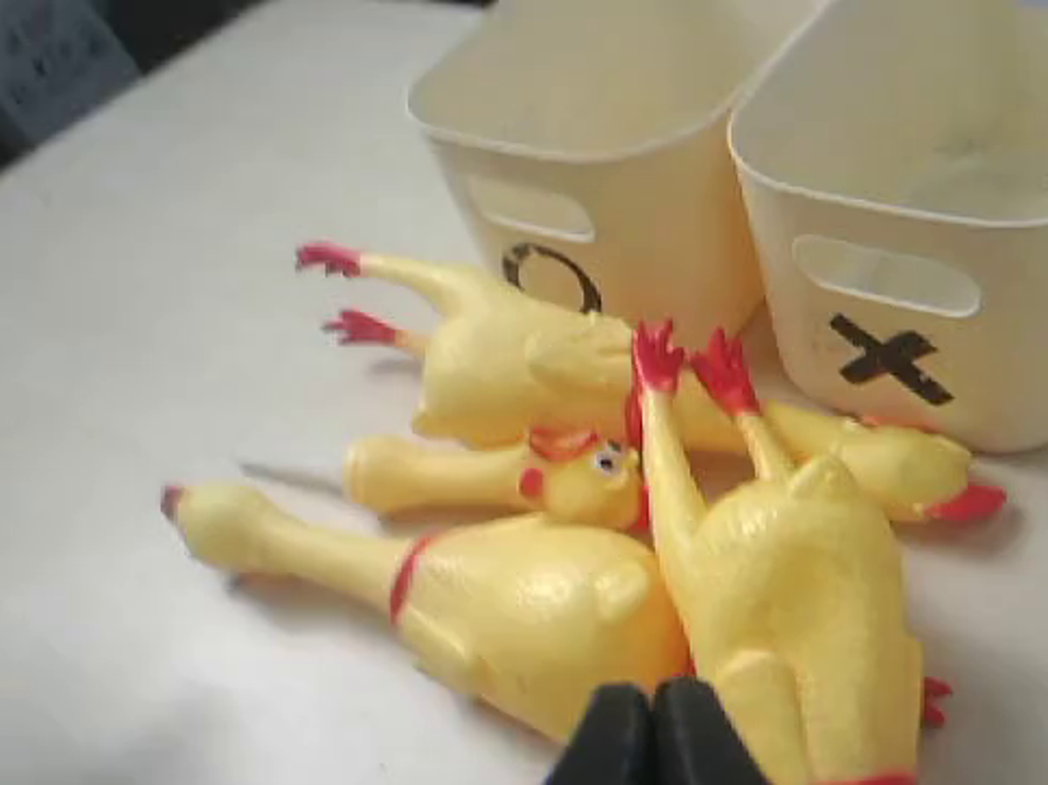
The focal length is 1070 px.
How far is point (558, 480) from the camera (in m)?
0.491
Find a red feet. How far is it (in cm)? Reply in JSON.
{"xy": [721, 367], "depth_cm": 48.5}
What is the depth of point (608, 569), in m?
0.409
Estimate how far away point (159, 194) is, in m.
0.828
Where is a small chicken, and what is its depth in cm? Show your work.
Pixel: (782, 573)
Edge pixels: (679, 607), (891, 534)
Size in the image = √((891 − 679)² + (607 − 534)²) = 224 px
Physical size ≈ 7.9 cm
Distance = focal length × physical size ÷ size in the image = 1070 × 7.9 ÷ 224 = 37.7 cm
